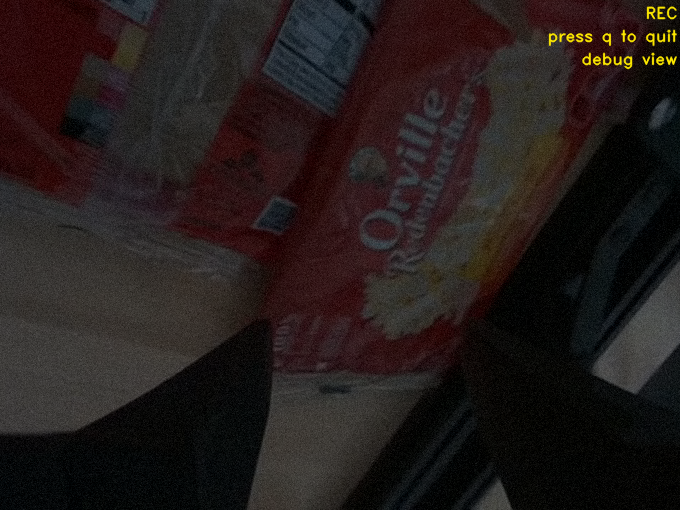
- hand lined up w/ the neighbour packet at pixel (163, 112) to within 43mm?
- nope
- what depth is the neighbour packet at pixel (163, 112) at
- 119mm
